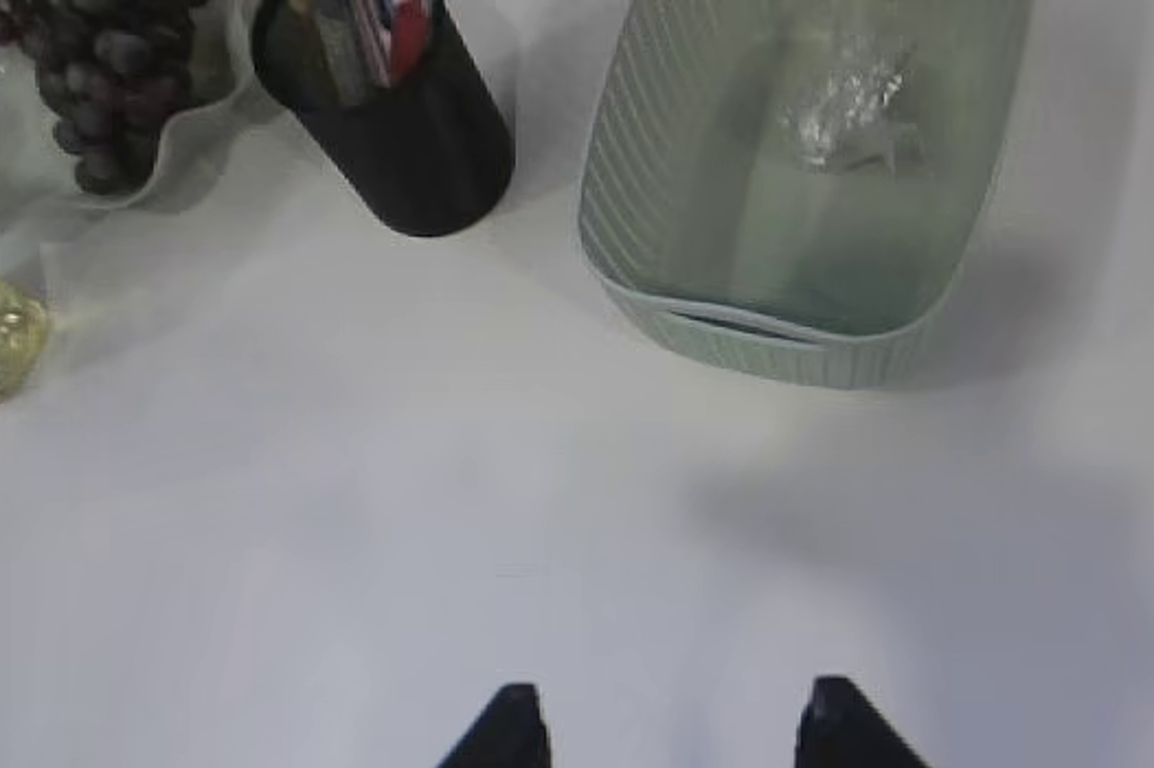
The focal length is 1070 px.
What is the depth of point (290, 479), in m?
0.50
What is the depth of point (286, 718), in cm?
46.9
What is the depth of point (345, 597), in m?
0.48
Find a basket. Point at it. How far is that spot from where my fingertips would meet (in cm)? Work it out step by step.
Where the fingertips would meet: at (665, 712), depth: about 12.1 cm
Basket: at (762, 264), depth: about 49.2 cm
Ahead = object depth - fingertip depth = 49.2 - 12.1 = 37.1 cm
Right of the fingertips: about 4.1 cm
Down from the fingertips: about -12.7 cm
Distance = sqrt(ahead^2 + right^2 + down^2) = sqrt(37.1^2 + 4.1^2 + (-12.7)^2) = 39.4 cm
